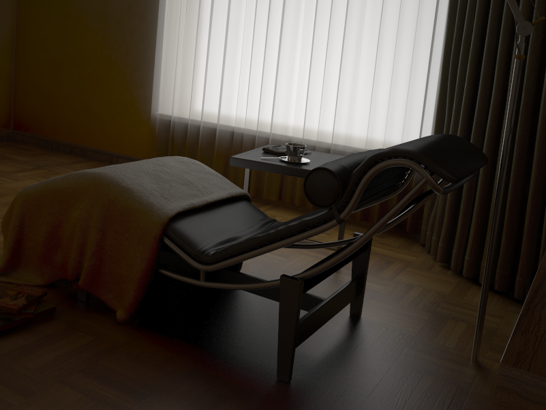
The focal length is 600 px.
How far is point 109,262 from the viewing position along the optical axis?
2.30 metres

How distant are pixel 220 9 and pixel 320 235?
1708 mm

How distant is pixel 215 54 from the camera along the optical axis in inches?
161

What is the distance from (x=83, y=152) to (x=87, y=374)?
3361mm

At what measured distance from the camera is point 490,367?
2.22 m

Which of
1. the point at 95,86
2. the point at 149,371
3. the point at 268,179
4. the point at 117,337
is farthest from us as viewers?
the point at 95,86

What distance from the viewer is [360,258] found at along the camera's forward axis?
246cm

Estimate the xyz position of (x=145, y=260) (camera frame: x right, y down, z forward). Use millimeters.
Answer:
(-454, 194, 2181)

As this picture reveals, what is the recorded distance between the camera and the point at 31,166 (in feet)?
14.8

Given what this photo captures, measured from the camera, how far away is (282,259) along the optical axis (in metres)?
3.08

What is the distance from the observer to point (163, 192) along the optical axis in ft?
7.65

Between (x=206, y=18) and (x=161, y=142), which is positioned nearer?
(x=206, y=18)

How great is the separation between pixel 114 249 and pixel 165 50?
93.4 inches

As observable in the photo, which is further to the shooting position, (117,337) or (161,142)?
(161,142)

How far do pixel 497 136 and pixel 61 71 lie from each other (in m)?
3.65

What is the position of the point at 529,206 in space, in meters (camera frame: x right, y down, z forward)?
(1.14, 0.00, 2.71)

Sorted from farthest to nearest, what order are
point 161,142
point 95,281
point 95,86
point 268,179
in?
point 95,86
point 161,142
point 268,179
point 95,281

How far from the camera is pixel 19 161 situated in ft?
15.2

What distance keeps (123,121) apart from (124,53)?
0.53 metres

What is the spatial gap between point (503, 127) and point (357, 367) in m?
1.36

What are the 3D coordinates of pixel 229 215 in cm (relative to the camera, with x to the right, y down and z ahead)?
(-18, 4, 244)

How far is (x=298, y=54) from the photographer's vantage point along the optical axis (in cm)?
382

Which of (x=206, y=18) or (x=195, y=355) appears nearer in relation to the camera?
(x=195, y=355)
